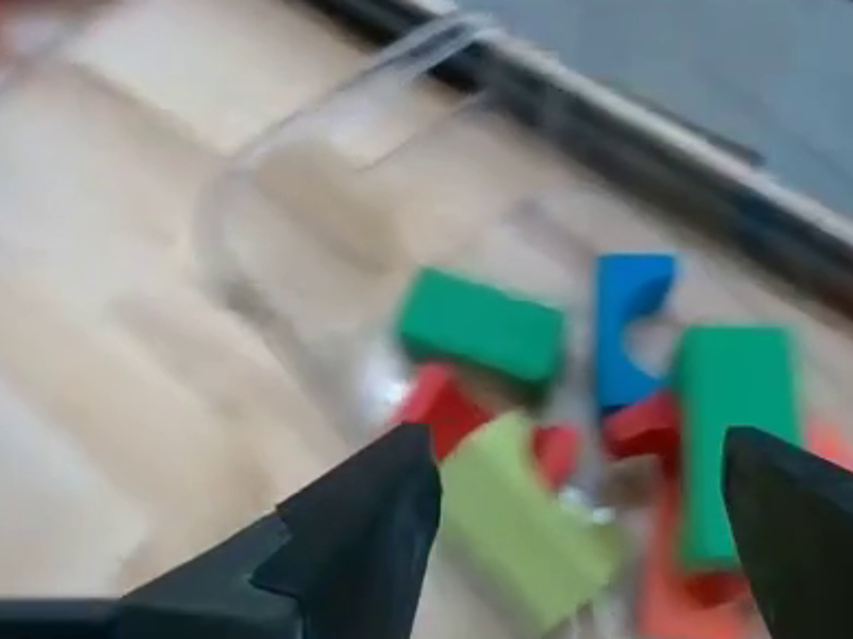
How far past the fingertips, in the pointing direction, is the green block near (542, 552)? Roughly is fine. Write numbers in words.
=> nine centimetres
